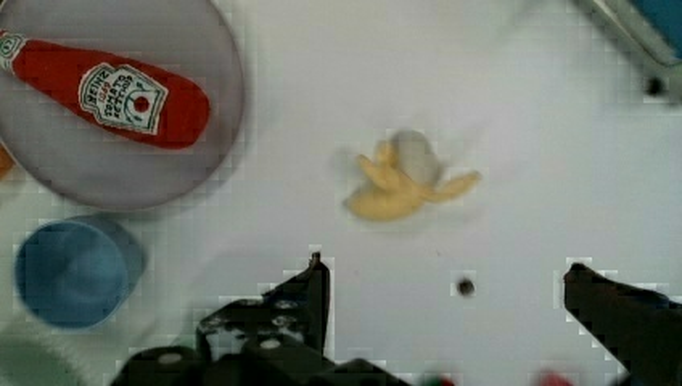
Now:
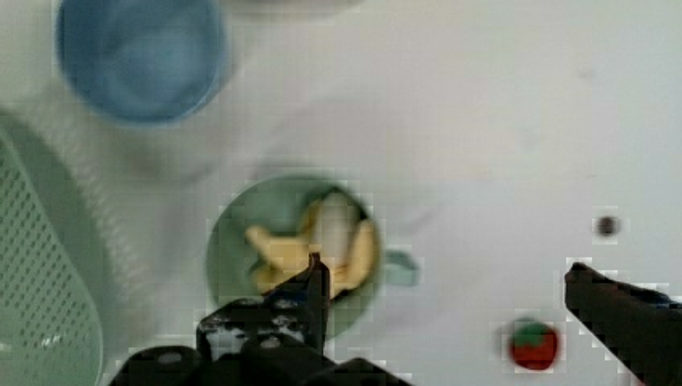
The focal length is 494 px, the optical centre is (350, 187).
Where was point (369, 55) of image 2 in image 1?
out of view
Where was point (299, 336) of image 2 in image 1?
on the gripper
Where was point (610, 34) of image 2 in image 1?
out of view
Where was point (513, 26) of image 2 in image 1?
out of view
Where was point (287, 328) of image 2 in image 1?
on the gripper
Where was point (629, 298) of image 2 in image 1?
on the gripper
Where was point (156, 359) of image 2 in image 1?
on the gripper
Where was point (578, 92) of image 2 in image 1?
out of view
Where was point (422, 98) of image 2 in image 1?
out of view
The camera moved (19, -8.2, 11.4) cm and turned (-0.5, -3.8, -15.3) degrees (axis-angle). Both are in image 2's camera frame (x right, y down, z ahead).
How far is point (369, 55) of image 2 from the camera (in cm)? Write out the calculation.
Same point in image 1: out of view, so can't triangulate
Depth by eye ≈ 41.8 cm
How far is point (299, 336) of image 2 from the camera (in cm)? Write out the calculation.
Same point in image 1: it moves with the camera, so can't triangulate
Depth by eye ≈ 10.7 cm
